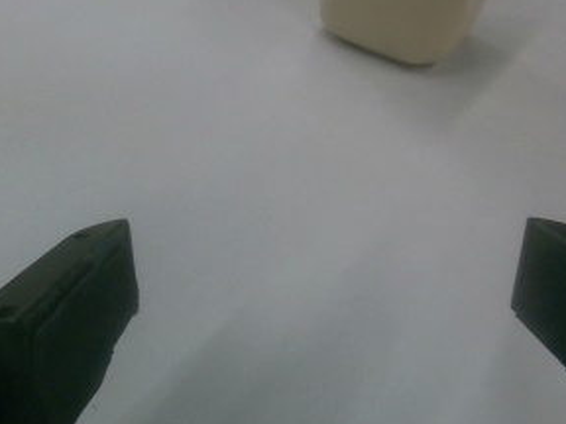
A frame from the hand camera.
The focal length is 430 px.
### Which lies at a shorter distance from the camera: the spot at pixel 478,218 or the spot at pixel 142,4?
The spot at pixel 478,218

### Is the spot at pixel 555,65 further away from the camera than the spot at pixel 213,116? Return a boolean.
True

### Need depth of the spot at pixel 425,216 from the camera. [mm]
About 170 millimetres

### Depth to the spot at pixel 130,220, please. [mm]
About 161 millimetres

### Please verify whether the lens is less than 70 millimetres from the spot at pixel 24,193. Return a boolean.
False

